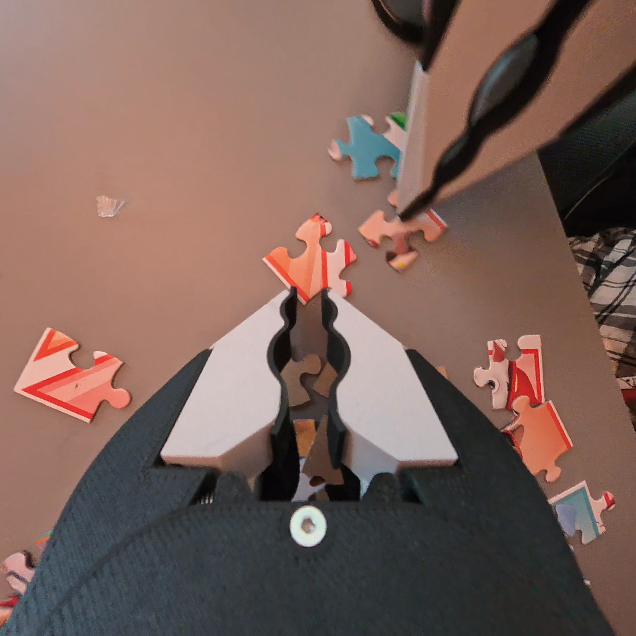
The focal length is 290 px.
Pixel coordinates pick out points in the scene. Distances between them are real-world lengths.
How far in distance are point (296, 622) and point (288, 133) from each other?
0.599 ft

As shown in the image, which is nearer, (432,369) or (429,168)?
(432,369)

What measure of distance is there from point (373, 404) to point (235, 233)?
0.116 m

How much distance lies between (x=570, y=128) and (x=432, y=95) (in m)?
0.051

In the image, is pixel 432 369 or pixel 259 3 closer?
pixel 432 369

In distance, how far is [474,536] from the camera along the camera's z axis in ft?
0.157

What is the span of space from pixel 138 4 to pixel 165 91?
4.4 cm

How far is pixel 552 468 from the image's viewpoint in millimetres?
172

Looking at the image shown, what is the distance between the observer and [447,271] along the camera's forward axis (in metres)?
0.167

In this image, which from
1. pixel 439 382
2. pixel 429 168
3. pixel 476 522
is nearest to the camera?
pixel 476 522

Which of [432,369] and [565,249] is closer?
[432,369]

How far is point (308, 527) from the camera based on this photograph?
0.051 meters

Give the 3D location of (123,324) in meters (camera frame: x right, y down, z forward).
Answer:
(-0.097, 0.003, 0.142)

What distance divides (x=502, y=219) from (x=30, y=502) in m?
0.286

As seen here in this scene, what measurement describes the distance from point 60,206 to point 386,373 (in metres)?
0.170

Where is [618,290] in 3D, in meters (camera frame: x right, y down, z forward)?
(0.266, -0.024, 0.267)

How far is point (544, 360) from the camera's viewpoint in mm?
174

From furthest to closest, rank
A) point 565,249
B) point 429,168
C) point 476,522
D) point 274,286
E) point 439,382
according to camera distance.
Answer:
point 565,249 > point 274,286 > point 429,168 > point 439,382 > point 476,522

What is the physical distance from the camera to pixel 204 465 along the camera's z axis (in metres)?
0.062

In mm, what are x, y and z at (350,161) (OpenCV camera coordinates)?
(17, -85, 161)

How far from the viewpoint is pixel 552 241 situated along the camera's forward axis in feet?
0.580

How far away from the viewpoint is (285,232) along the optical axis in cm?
15.5

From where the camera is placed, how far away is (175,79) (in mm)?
149
